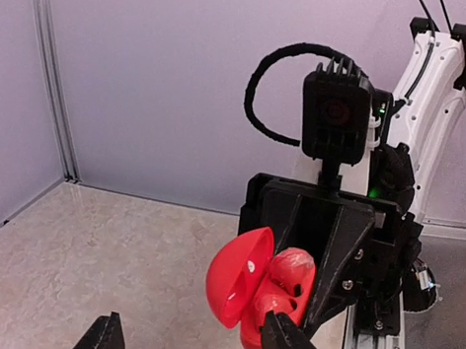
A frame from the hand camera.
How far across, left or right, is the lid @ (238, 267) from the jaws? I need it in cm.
right by 1.8 centimetres
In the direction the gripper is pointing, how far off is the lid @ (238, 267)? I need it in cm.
3.2 centimetres
